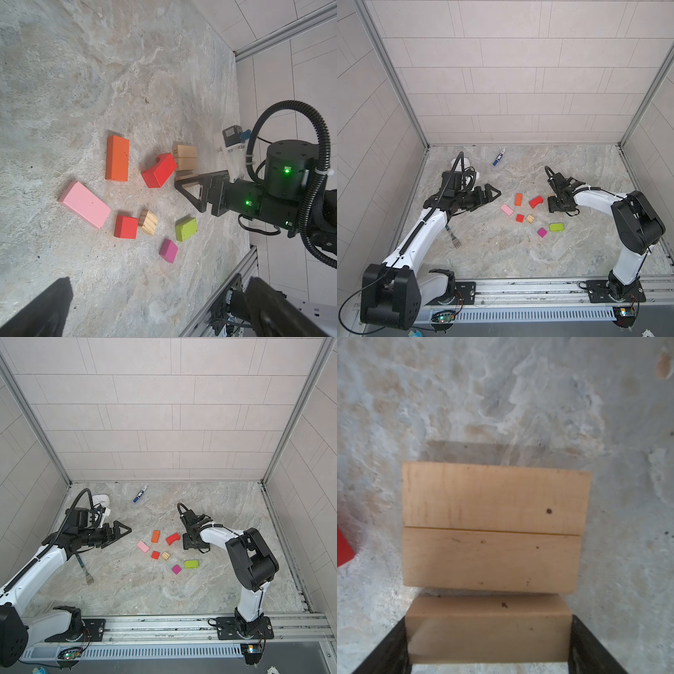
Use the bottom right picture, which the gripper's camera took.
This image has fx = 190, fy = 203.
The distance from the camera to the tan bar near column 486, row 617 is 8 cm.
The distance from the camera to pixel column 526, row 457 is 9 cm.
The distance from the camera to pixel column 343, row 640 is 9 cm.
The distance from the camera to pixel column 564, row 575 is 8 cm.
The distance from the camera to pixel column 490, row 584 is 8 cm.
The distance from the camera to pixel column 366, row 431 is 8 cm.
